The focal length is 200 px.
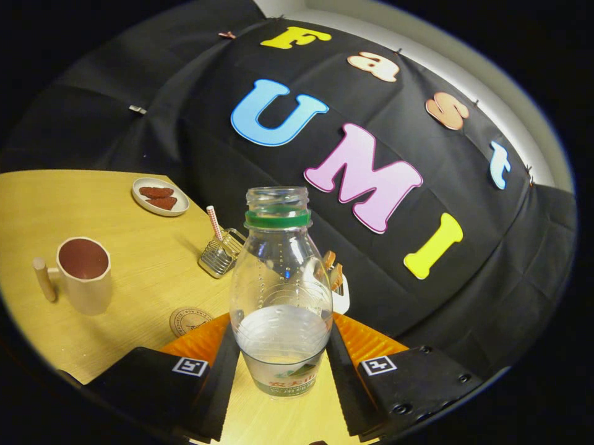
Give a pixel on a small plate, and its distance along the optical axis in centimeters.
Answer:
(161, 197), 58.7 centimeters

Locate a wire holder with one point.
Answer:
(219, 253)

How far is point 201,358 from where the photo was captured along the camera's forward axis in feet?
0.23

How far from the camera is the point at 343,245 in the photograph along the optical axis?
68.2cm

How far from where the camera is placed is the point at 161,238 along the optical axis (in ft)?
1.48

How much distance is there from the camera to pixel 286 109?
0.65m

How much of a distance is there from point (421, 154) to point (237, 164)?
0.69 m

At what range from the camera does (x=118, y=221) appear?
0.37 meters

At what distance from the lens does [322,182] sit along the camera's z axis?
2.176ft

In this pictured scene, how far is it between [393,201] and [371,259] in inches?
9.73

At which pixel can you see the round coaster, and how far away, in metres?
[189,320], 0.270 metres

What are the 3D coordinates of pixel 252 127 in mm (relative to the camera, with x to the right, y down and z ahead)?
(-161, -409, 667)

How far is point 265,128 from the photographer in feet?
2.17

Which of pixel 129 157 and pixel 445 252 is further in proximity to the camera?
pixel 129 157

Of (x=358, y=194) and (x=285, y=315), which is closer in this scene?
(x=285, y=315)

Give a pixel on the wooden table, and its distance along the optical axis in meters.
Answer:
(142, 271), 0.303 meters

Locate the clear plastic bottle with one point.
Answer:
(280, 291)

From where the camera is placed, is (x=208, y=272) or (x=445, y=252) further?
(x=445, y=252)

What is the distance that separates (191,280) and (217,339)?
1.129 feet

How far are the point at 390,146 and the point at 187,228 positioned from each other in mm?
766

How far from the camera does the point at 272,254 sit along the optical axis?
0.315 feet

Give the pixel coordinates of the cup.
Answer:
[85,275]

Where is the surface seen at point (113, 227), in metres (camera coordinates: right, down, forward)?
(-0.443, 0.008, 0.342)
